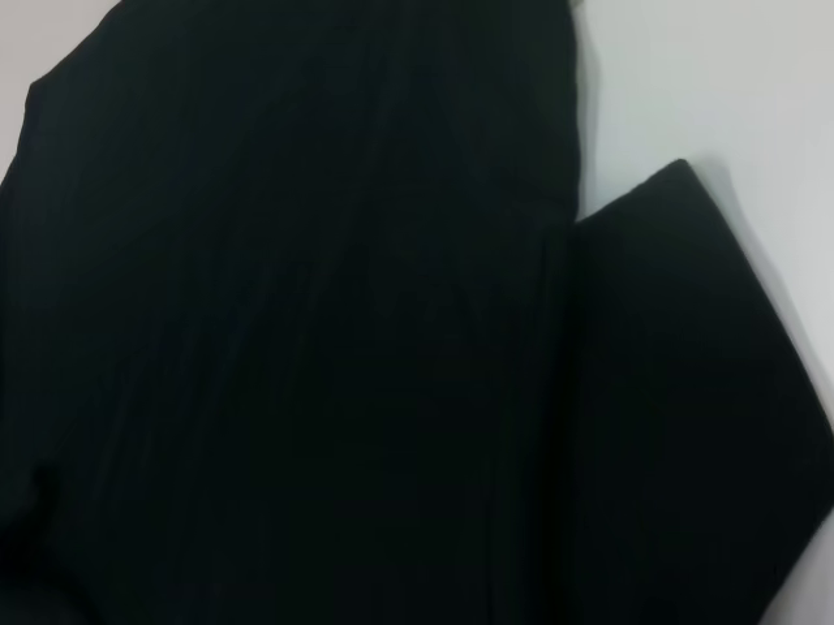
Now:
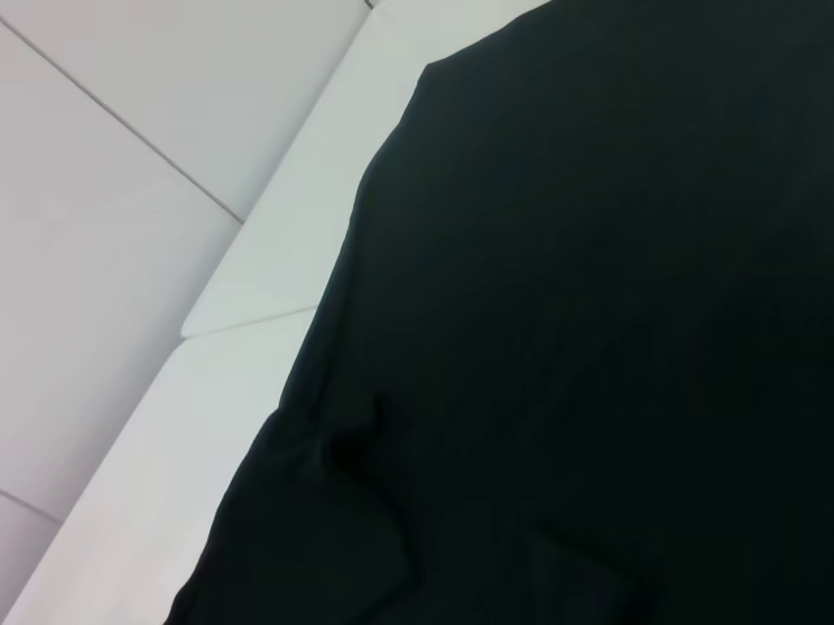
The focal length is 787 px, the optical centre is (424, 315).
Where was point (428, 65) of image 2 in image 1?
[32, 85]
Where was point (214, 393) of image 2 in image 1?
out of view
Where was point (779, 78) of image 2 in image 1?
[345, 20]
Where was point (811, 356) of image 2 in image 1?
[420, 294]
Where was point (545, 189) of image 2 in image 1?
[164, 189]
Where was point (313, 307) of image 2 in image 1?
out of view
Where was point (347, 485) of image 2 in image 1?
[25, 587]
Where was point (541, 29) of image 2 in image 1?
[130, 19]
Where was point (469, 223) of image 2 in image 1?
[100, 246]
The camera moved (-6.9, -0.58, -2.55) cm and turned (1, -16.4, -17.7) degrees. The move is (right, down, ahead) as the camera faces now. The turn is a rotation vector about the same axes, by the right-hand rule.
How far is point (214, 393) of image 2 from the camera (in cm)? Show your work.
Same point in image 1: out of view, so can't triangulate
Depth ≈ 72.3 cm
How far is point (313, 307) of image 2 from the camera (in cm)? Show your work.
Same point in image 1: out of view, so can't triangulate
Depth ≈ 68.8 cm
